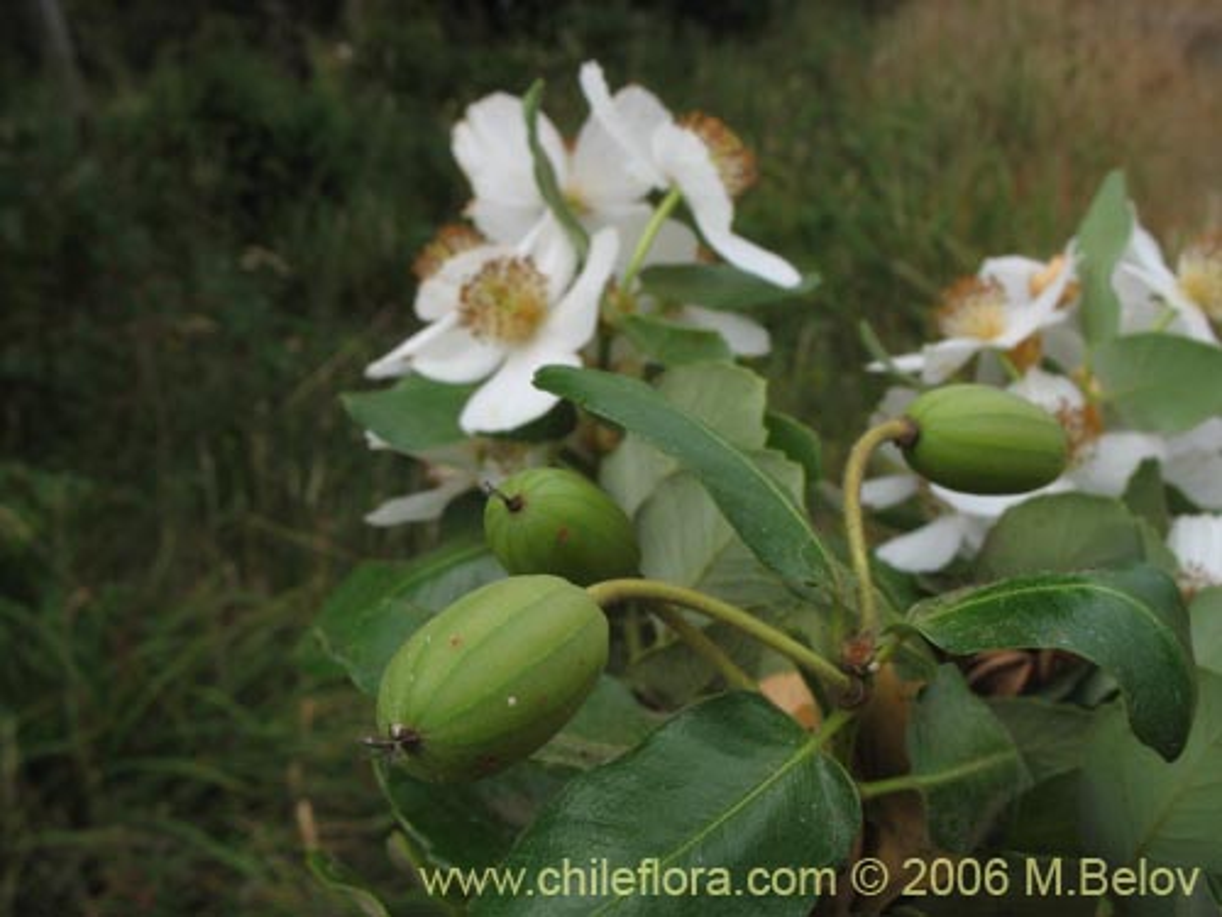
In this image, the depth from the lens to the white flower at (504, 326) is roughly 26.1 cm.
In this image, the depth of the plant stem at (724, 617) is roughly 20.1 cm.
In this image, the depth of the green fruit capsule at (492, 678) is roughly 19.2 cm.
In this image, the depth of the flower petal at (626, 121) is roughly 26.7 cm.
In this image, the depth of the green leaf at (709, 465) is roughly 20.9 cm.
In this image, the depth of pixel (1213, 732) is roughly 20.3 cm.
